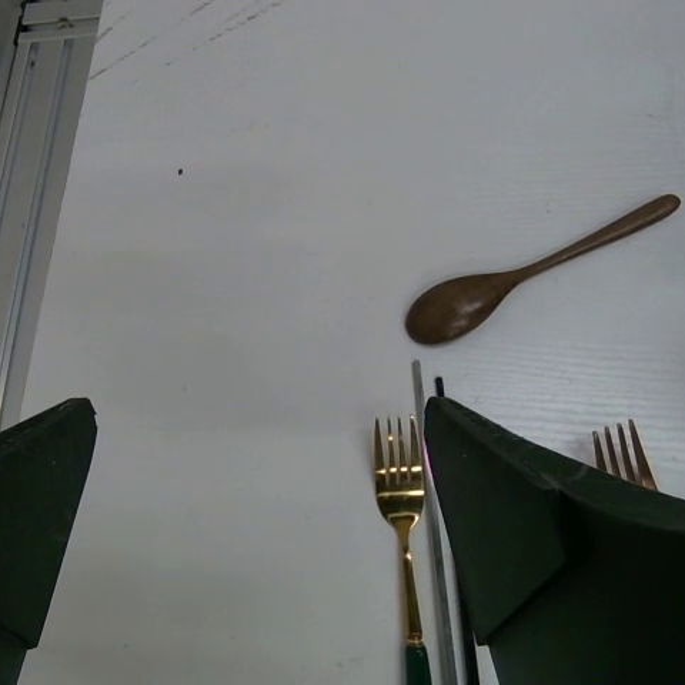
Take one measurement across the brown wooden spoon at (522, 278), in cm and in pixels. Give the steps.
Physical span ≈ 15.5 cm
Opposite edges: (407, 328), (666, 217)
Span in the image = √((666 − 407)² + (328 − 217)²) = 282 px
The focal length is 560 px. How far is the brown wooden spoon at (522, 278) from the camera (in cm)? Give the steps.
Depth = focal length × physical span / span in the image = 560 × 15.5 / 282 = 30.8 cm
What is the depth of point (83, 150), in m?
0.384
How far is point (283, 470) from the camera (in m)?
0.302
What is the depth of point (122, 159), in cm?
37.7
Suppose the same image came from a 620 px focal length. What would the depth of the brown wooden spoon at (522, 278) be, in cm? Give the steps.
Depth = focal length × physical span / span in the image = 620 × 15.5 / 282 = 34.1 cm
